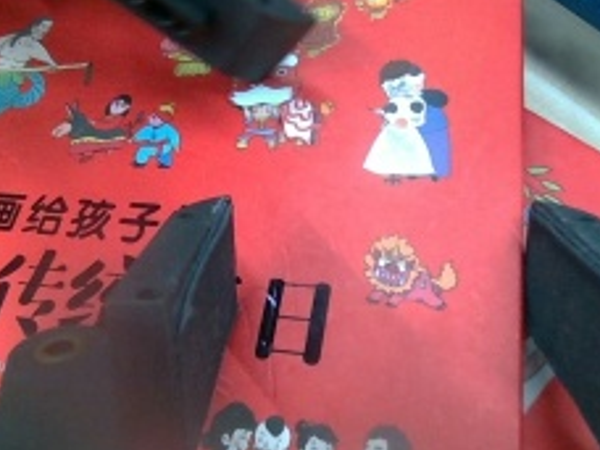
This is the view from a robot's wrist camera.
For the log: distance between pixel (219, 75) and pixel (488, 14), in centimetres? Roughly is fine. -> The 3D distance between pixel (219, 75) and pixel (488, 14) comes to 6 centimetres.
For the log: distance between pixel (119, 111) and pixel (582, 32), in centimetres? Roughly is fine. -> The 3D distance between pixel (119, 111) and pixel (582, 32) comes to 13 centimetres.
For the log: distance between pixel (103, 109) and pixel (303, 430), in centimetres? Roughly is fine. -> The 3D distance between pixel (103, 109) and pixel (303, 430) comes to 8 centimetres.
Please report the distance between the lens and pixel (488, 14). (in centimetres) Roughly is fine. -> Pixel (488, 14) lies at roughly 12 centimetres from the camera.
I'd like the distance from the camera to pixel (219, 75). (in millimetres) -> The estimated depth of pixel (219, 75) from the camera is 124 millimetres.
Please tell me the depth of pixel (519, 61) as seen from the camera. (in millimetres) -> The estimated depth of pixel (519, 61) from the camera is 109 millimetres.
